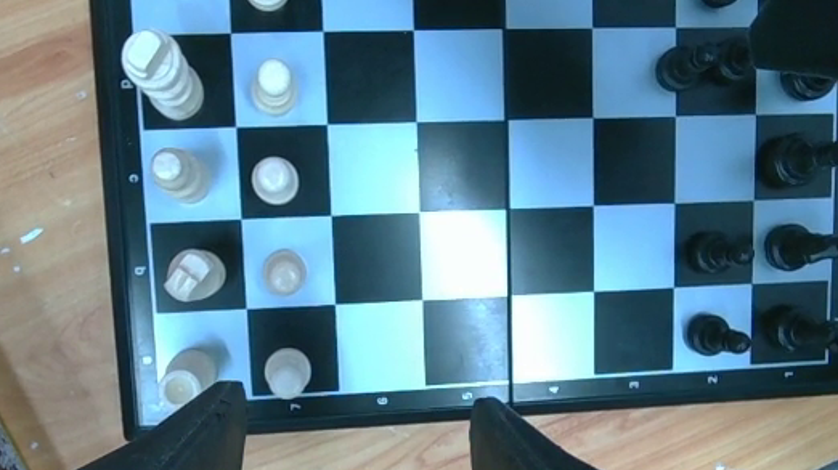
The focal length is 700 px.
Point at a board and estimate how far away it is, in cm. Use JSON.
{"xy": [514, 177], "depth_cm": 25.0}
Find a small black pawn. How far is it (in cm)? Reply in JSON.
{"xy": [718, 251], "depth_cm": 25.0}
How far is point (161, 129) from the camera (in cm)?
23.7
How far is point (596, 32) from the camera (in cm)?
24.7
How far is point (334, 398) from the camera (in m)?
0.25
